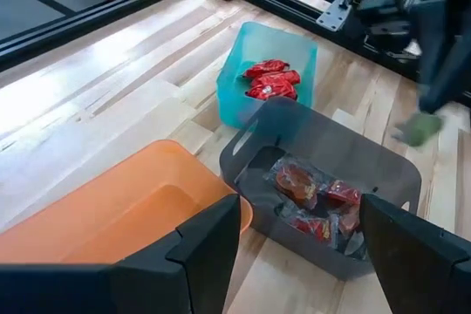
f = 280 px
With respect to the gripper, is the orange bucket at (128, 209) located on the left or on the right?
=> The answer is left.
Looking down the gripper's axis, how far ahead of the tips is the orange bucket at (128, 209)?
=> Close to 167 mm.
